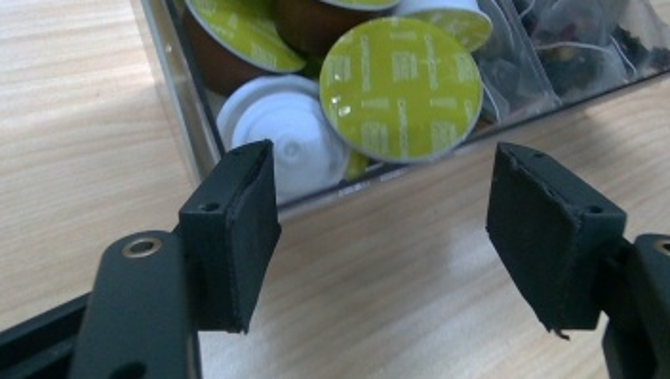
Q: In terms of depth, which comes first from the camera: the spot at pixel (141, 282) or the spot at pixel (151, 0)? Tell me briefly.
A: The spot at pixel (141, 282) is closer.
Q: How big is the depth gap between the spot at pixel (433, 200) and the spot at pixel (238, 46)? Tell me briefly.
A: Around 7.5 cm, I think.
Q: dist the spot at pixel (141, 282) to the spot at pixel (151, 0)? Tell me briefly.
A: Around 9.5 cm, point to point.
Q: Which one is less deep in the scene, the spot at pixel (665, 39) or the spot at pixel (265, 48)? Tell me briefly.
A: The spot at pixel (265, 48) is nearer the lens.
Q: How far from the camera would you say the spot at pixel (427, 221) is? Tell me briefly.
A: 21.1 cm or so.
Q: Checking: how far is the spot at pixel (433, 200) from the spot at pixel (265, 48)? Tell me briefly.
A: Best guess: 11.8 cm.
